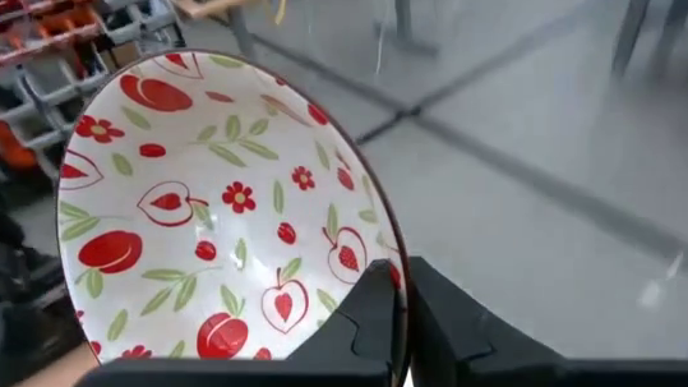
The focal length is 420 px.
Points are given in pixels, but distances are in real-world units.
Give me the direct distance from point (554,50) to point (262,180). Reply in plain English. Around 2.90 m, point to point.
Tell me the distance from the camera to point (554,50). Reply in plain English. Estimated at 2.55 m.
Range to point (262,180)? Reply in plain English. Close to 0.12 m.
